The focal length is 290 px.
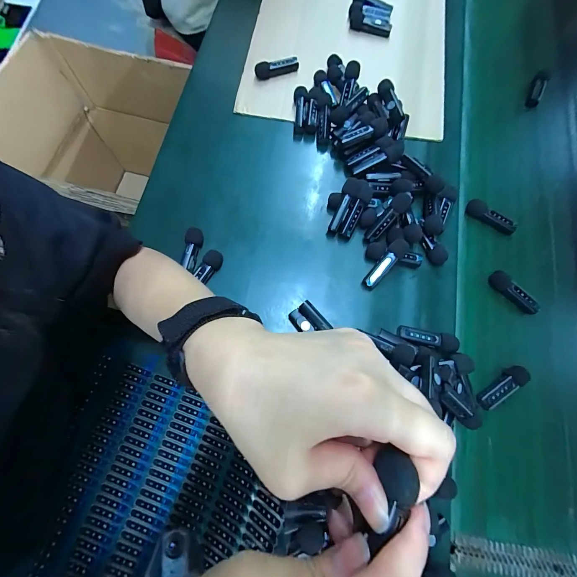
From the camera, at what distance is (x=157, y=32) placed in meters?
0.918

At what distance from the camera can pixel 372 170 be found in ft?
1.219

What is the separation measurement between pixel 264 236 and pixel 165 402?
0.217 m

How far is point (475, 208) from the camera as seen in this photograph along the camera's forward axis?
0.372 meters

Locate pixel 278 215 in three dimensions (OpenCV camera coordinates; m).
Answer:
(-0.013, -0.093, 0.368)

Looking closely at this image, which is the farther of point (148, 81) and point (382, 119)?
point (148, 81)

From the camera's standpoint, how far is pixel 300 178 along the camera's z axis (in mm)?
385

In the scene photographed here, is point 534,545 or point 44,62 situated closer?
point 534,545

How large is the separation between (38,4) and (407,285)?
246.2 centimetres

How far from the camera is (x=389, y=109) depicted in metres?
0.381

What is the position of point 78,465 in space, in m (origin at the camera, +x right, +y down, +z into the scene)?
(-0.205, 0.173, 0.281)

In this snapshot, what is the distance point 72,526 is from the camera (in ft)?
0.876

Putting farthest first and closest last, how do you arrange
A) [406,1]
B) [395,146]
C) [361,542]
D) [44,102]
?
1. [44,102]
2. [406,1]
3. [395,146]
4. [361,542]

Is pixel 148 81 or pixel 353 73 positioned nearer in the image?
pixel 353 73

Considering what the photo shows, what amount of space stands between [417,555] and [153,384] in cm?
27.6

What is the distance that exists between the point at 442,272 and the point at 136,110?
74.8cm

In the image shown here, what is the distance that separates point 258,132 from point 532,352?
41.43 inches

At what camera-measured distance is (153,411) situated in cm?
29.7

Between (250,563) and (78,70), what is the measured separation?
33.82 inches

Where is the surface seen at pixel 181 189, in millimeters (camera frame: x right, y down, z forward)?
(-137, -126, 365)

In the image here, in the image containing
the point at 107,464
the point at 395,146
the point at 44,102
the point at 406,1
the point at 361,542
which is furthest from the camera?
the point at 44,102

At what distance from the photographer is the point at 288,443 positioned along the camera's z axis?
10.6cm

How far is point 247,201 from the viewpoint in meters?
0.373
